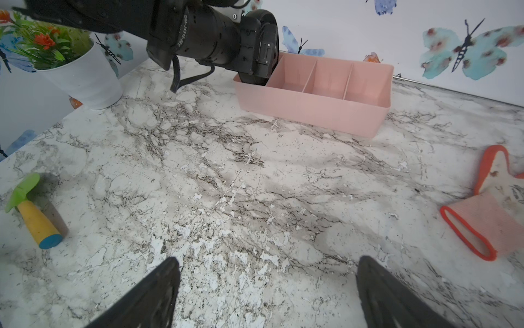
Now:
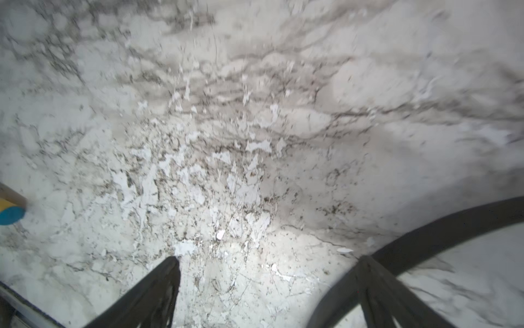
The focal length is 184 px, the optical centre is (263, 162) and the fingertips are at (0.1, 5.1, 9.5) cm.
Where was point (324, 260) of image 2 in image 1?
out of view
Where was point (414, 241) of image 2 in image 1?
out of view
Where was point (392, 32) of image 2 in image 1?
[366, 215]
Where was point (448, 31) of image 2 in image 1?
[397, 227]
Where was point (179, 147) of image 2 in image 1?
[212, 237]
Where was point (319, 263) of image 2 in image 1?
out of view
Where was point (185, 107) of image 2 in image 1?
[227, 210]
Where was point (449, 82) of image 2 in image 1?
[398, 260]
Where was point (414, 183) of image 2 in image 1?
out of view
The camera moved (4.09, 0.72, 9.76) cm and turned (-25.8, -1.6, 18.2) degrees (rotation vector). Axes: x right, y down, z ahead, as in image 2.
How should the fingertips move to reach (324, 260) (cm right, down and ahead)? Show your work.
Match in image 1: out of view, so can't triangulate
Depth by eye ≈ 16.3 cm
Right of the camera ≈ 5.4 cm
Down from the camera ≈ 8.1 cm
Offset = (right, down, depth) - fingertips = (5.4, 8.1, 16.3) - (0.1, 5.1, 9.5) = (5.3, 3.0, 6.8) cm
If I closed now, would that point be between the fingertips? no
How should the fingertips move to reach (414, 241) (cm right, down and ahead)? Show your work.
Match in image 1: out of view, so can't triangulate
Depth by eye ≈ 14.5 cm
Right of the camera ≈ 12.0 cm
Down from the camera ≈ 5.8 cm
Offset = (right, down, depth) - fingertips = (12.0, 5.8, 14.5) - (0.1, 5.1, 9.5) = (11.9, 0.7, 5.0) cm
If I closed now, would that point be between the fingertips? no
